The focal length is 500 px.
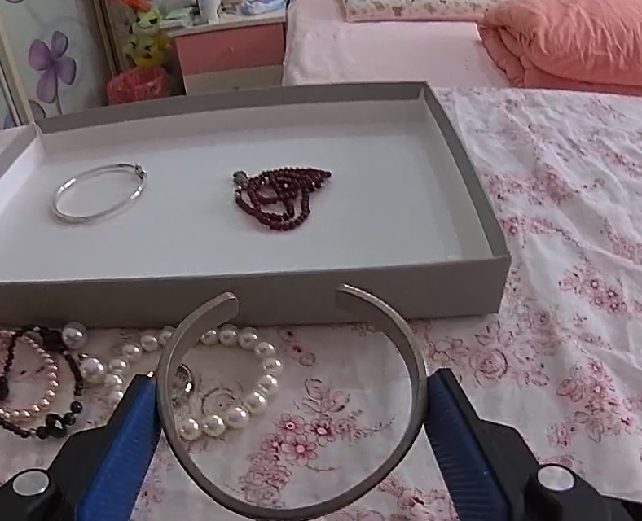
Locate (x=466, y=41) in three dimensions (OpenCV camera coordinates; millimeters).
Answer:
(459, -676, 1415)

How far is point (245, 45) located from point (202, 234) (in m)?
1.74

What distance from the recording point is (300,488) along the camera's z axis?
0.537 ft

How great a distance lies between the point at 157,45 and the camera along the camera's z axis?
6.183 ft

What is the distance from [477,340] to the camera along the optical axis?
0.21 metres

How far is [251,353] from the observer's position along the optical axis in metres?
0.21

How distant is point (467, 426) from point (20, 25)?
6.007ft

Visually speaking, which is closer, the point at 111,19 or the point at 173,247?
the point at 173,247

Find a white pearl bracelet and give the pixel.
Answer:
(231, 376)

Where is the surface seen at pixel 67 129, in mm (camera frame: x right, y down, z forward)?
(-208, -108, 366)

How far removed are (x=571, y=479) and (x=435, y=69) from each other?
132.5 cm

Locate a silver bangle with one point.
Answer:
[97, 202]

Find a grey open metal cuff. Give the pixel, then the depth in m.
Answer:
[296, 401], 0.192 m

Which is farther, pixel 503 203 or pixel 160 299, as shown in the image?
pixel 503 203

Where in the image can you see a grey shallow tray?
[213,285]

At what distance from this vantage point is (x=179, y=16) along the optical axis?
1.79 metres

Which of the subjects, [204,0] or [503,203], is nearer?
[503,203]

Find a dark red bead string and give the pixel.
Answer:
(282, 199)

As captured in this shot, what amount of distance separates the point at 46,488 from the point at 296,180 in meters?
0.25

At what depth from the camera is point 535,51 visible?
0.97 metres

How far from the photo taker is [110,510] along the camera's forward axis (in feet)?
0.25

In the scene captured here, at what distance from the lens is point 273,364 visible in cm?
20.0
